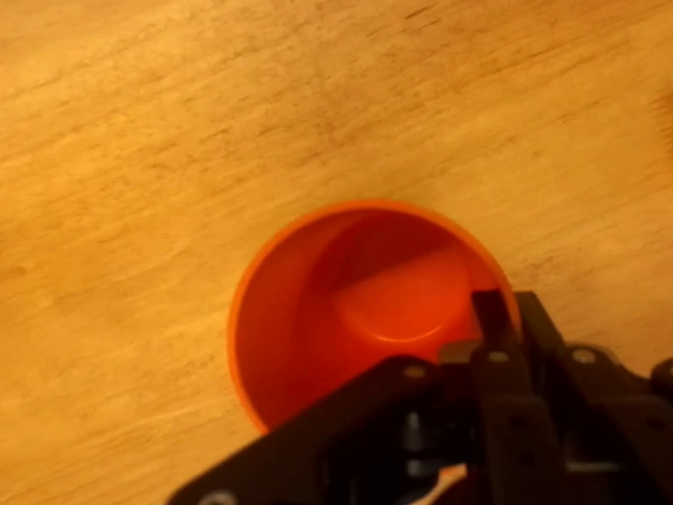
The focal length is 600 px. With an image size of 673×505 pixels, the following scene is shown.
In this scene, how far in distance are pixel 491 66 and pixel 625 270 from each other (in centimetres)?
11.0

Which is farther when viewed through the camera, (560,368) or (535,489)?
(560,368)

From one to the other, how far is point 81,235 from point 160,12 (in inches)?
3.91

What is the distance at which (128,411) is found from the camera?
0.929 feet

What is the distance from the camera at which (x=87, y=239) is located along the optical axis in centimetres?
27.0

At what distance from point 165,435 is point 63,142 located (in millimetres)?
137

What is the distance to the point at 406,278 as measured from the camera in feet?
0.759

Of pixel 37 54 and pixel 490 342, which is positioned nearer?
pixel 490 342

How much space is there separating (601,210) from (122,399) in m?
0.233

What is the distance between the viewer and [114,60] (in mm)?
257

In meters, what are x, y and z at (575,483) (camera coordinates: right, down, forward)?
(0.037, 0.036, 0.089)

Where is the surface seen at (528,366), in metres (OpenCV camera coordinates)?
(0.043, 0.025, 0.129)

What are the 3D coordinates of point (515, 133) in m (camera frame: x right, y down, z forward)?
(0.078, -0.052, 0.255)

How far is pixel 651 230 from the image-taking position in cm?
25.9

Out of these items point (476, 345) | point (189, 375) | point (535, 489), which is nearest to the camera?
point (535, 489)

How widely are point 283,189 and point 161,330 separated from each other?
8.4 cm

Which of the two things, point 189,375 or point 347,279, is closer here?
point 347,279

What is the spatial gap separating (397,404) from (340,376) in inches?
4.25

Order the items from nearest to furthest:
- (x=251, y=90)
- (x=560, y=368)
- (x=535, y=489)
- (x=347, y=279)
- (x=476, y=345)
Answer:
(x=535, y=489) < (x=560, y=368) < (x=476, y=345) < (x=347, y=279) < (x=251, y=90)

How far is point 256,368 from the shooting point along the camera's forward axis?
0.175m

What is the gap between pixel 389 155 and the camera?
0.259 meters

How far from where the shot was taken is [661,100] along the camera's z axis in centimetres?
25.0

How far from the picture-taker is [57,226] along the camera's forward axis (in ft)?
0.883
